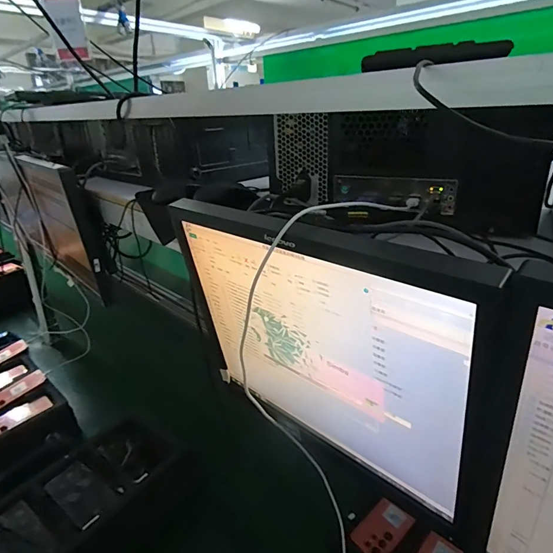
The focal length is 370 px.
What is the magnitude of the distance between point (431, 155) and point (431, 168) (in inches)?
0.62

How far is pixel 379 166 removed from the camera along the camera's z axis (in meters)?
0.471

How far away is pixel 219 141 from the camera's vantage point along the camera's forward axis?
31.66 inches

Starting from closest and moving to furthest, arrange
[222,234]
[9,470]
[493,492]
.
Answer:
[493,492]
[222,234]
[9,470]

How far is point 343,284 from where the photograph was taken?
1.022 ft

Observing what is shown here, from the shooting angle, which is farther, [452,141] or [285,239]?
[452,141]

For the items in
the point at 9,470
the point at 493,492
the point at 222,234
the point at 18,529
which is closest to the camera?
the point at 493,492

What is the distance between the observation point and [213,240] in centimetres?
42.4

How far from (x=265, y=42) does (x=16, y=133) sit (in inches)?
40.68

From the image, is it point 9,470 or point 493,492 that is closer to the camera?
point 493,492

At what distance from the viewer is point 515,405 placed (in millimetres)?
251

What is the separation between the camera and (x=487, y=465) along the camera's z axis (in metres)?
0.292

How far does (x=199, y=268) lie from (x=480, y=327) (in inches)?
13.14

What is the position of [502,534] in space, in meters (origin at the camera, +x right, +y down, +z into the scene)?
(0.190, 0.215, 0.311)

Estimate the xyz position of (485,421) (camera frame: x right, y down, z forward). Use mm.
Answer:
(158, 108, 275)

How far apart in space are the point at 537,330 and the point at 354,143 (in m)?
0.330

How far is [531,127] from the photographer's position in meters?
0.378

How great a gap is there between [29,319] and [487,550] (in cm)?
185.0

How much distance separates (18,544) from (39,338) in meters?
0.917

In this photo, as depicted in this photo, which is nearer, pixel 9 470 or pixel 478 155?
pixel 478 155

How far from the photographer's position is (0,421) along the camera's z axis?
1052mm

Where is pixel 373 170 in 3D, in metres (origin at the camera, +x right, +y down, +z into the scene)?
(0.130, -0.141, 0.475)

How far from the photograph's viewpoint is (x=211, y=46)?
1.644 m
